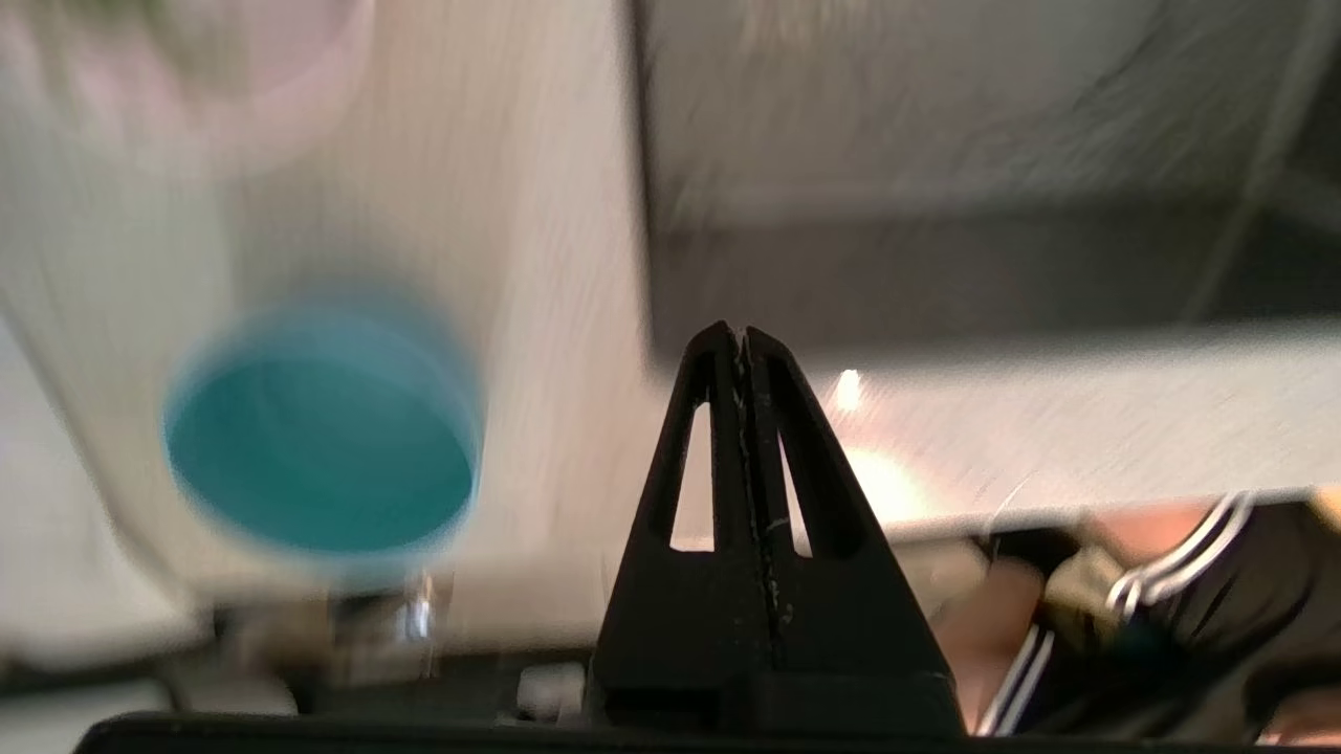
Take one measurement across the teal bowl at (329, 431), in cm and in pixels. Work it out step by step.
Physical size ≈ 11.6 cm
Edge pixels: (267, 545), (402, 301)
Size in the image = sqrt((402 - 267)^2 + (545 - 301)^2) = 279 px
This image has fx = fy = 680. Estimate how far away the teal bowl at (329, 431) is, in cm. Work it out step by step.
Distance from the camera = focal length * physical size / size in the image = 680 * 11.6 / 279 = 28.3 cm
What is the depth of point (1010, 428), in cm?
34.1
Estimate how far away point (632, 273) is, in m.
0.29
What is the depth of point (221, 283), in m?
0.27
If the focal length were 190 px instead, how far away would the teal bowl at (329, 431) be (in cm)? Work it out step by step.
Distance from the camera = focal length * physical size / size in the image = 190 * 11.6 / 279 = 7.9 cm
